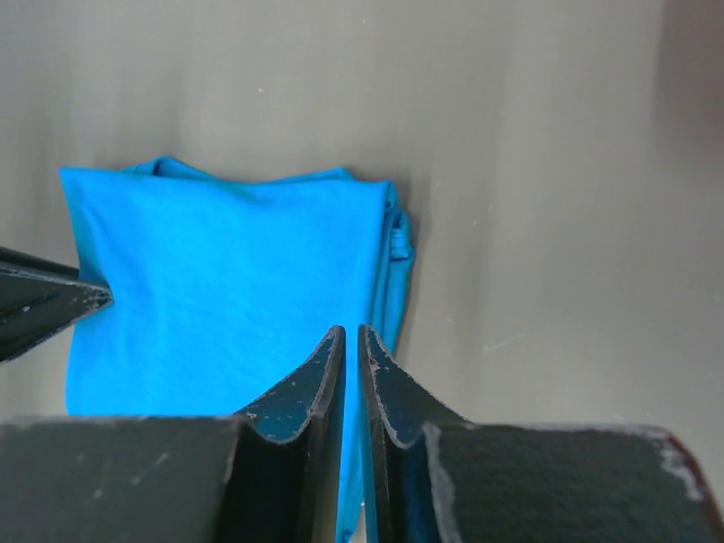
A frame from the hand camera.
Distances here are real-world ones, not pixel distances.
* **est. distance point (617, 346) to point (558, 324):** 26 mm
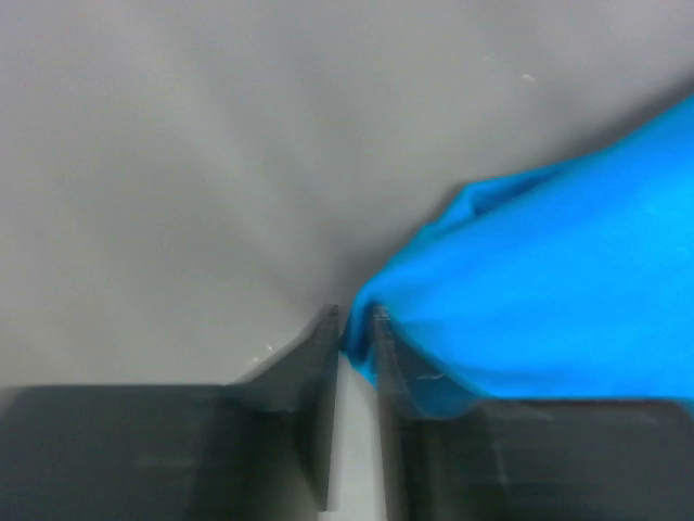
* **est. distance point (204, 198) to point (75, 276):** 60 mm
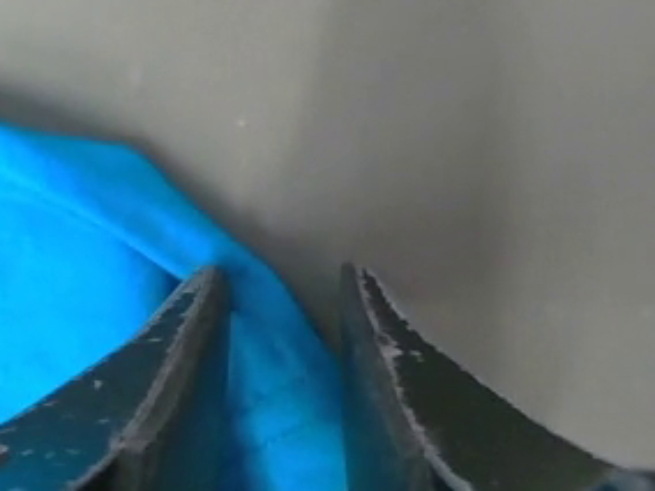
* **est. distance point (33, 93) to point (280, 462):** 75 mm
